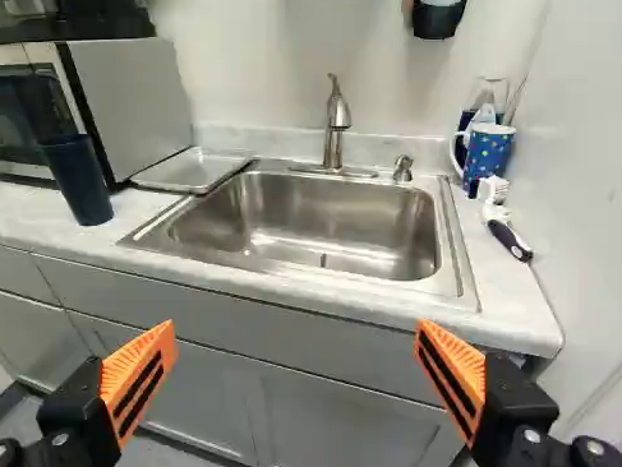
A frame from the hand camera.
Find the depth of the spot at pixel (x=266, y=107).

96.6 cm, roughly.

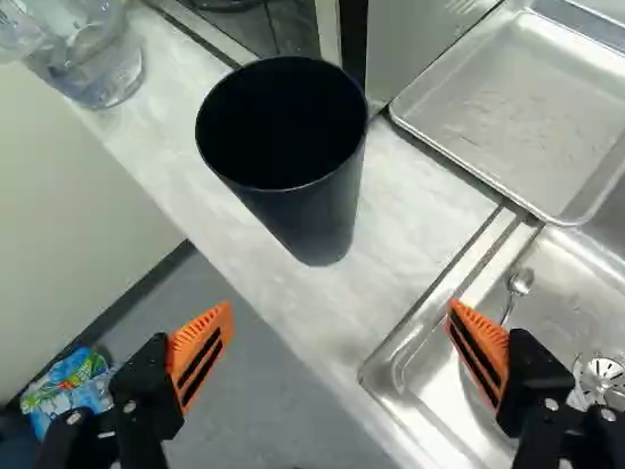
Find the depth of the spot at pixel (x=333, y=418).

91.2 cm, roughly.

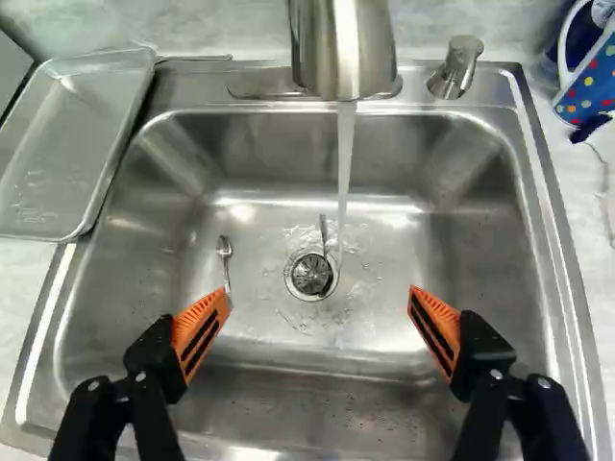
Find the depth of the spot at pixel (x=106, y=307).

30.8 cm, roughly.

